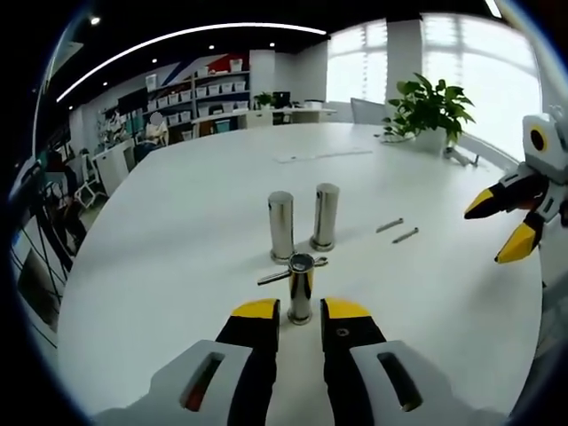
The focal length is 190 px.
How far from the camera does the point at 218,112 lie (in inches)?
152.82

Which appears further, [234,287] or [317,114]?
[317,114]

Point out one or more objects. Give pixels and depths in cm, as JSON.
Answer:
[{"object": "cotter pin", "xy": [292, 270], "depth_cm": 9.1}]

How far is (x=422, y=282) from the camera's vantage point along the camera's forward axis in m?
0.146

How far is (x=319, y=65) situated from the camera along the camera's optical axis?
3424mm

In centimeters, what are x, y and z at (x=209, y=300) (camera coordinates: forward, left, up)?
(13.6, 7.2, -7.0)

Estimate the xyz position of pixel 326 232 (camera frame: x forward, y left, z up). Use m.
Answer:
(0.178, -0.029, -0.015)

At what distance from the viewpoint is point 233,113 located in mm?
2659

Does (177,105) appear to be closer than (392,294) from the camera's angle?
No

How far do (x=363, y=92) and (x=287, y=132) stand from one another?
3044mm

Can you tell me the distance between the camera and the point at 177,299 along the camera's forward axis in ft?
0.431

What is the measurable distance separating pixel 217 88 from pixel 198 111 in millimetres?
754

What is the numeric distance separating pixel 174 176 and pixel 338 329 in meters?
0.450

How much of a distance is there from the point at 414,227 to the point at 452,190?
0.249 metres

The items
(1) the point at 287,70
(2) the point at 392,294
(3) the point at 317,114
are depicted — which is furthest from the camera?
(1) the point at 287,70

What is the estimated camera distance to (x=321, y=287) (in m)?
0.151

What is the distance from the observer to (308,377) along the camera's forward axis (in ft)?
0.292

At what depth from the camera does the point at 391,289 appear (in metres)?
0.145
